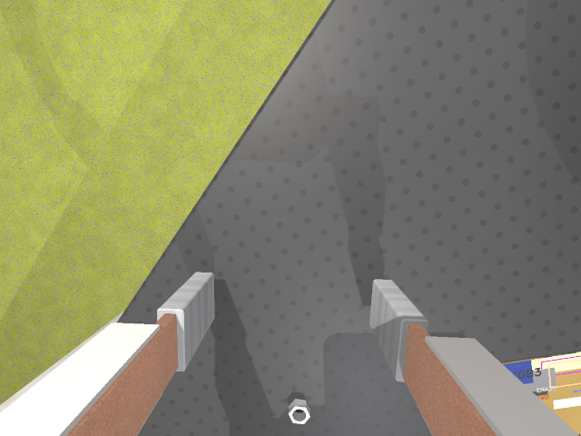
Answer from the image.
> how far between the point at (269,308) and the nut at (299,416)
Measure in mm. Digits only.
60
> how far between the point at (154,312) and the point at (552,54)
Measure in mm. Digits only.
213
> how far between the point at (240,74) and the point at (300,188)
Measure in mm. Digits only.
913
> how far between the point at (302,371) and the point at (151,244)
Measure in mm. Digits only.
999
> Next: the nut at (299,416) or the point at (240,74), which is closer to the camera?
nut at (299,416)
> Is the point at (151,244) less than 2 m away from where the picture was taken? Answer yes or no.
Yes.
